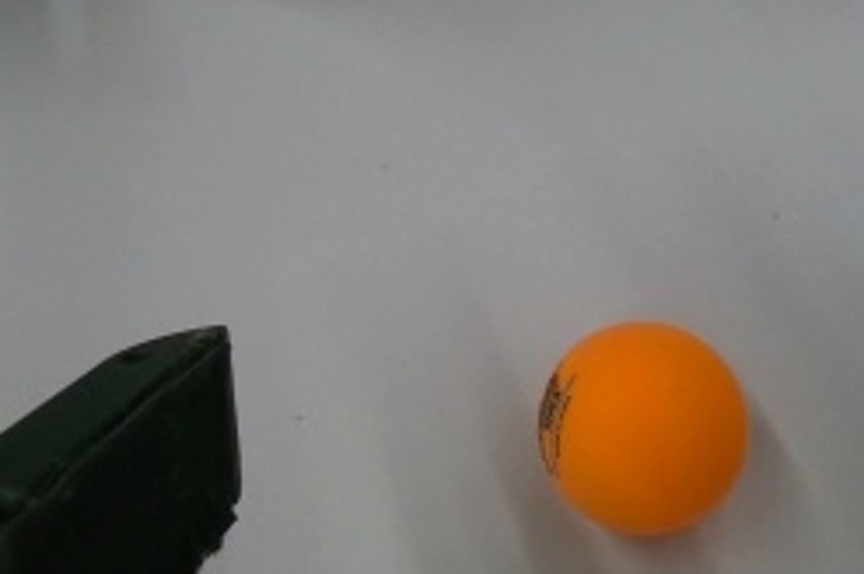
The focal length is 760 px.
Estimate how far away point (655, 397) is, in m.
0.13
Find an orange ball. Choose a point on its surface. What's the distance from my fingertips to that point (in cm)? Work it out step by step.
Where the fingertips would meet: at (590, 338), depth ≈ 11.2 cm
Orange ball: at (641, 435), depth ≈ 13.0 cm
Ahead = object depth − fingertip depth = 13.0 − 11.2 = 1.8 cm
Right of the fingertips ≈ 1.0 cm
Down from the fingertips ≈ 1.8 cm
Straight-line distance = √(ahead² + right² + down²) = √(1.8² + 1.0² + 1.8²) = 2.7 cm
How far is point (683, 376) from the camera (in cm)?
13.2
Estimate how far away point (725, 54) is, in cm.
21.9
